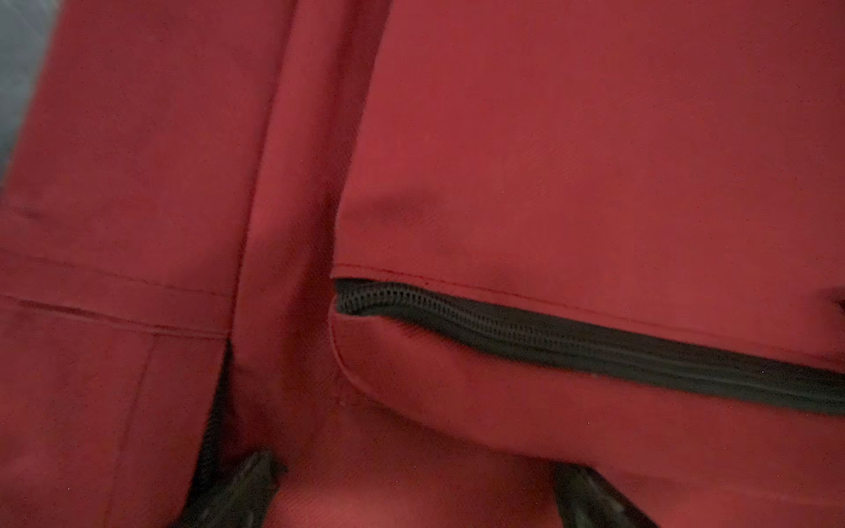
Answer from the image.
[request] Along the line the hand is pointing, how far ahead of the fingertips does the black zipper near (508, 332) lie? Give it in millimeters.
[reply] For the fingertips to be even with the black zipper near (508, 332), the arm must advance 7 millimeters.
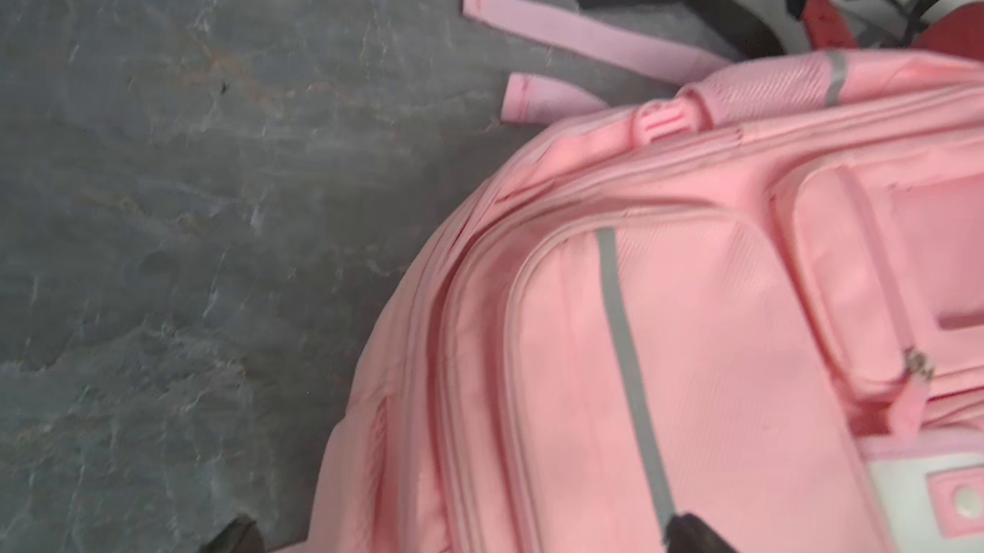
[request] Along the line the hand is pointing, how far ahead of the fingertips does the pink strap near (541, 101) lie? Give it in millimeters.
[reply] For the fingertips to be even with the pink strap near (541, 101), the arm must advance 256 millimeters.
